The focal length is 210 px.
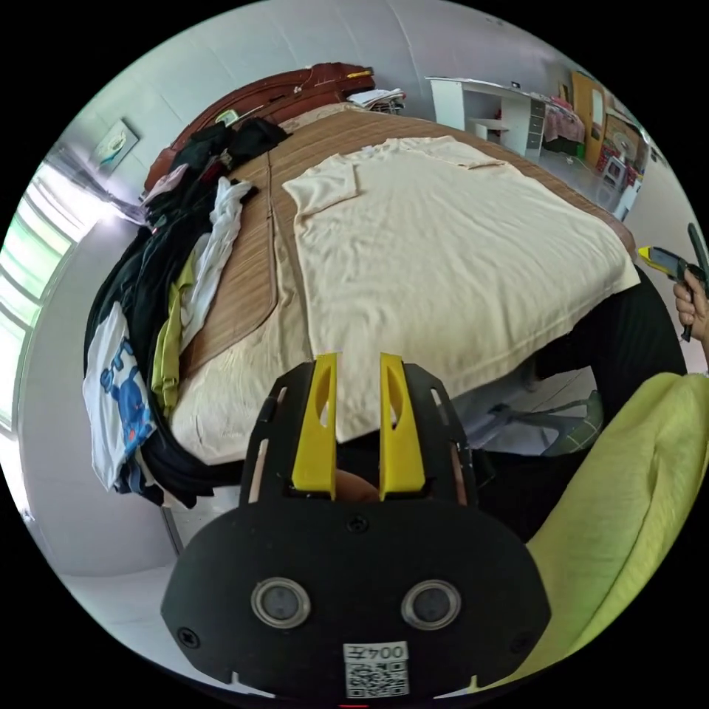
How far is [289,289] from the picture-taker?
1.021 feet

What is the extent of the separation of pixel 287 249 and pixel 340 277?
164 millimetres

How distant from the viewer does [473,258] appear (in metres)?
0.222

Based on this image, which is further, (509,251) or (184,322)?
(184,322)

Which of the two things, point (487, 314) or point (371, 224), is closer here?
point (487, 314)

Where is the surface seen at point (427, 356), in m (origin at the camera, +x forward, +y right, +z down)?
(0.197, 0.069, -0.004)

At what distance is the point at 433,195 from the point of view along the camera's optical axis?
12.24 inches

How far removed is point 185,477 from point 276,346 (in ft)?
1.151

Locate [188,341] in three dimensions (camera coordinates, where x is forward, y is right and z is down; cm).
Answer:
(35.4, -35.4, -4.0)

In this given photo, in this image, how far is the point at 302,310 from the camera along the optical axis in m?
0.281

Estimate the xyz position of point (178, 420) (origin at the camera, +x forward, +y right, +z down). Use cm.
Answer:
(26.0, -29.5, 9.9)

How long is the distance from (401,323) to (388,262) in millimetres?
115

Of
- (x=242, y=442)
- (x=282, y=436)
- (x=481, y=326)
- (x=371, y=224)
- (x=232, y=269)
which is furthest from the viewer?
(x=232, y=269)

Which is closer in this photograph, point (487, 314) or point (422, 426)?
point (422, 426)

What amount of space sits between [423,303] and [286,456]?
0.199 meters

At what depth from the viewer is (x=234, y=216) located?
0.445 metres

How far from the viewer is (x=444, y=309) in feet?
0.670

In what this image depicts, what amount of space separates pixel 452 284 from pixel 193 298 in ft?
1.639

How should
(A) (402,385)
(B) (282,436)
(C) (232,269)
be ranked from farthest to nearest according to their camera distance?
1. (C) (232,269)
2. (A) (402,385)
3. (B) (282,436)

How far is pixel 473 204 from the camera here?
0.907 ft

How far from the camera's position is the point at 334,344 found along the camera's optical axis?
22.3cm

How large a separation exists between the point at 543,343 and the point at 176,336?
0.596m

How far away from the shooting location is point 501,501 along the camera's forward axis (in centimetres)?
14.2
